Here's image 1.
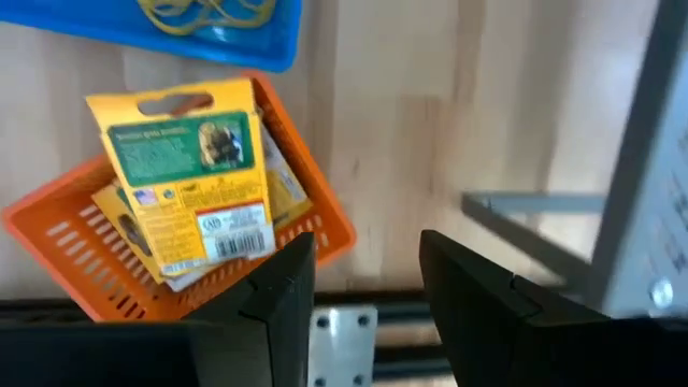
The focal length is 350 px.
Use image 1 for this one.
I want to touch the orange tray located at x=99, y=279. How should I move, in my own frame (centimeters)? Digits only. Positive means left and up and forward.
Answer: [15.2, -6.2, 7.6]
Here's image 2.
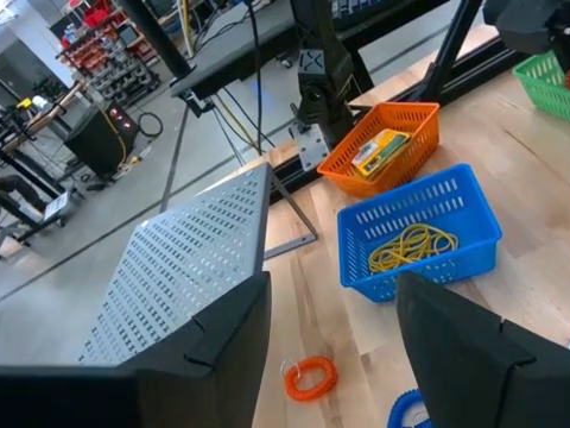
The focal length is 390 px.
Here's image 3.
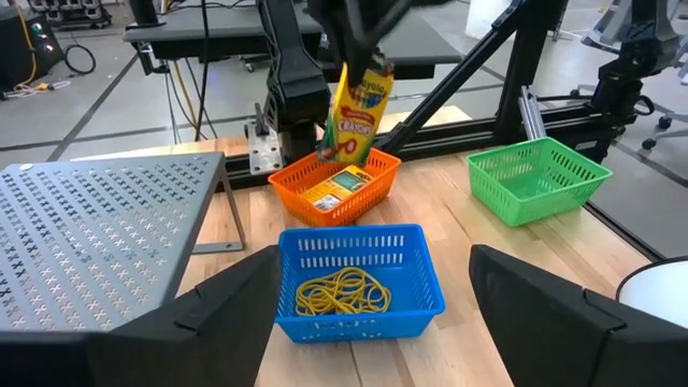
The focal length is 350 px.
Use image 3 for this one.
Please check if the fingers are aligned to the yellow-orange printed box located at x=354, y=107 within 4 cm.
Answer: yes
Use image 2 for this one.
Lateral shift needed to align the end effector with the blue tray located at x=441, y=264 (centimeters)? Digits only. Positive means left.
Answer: -11.7
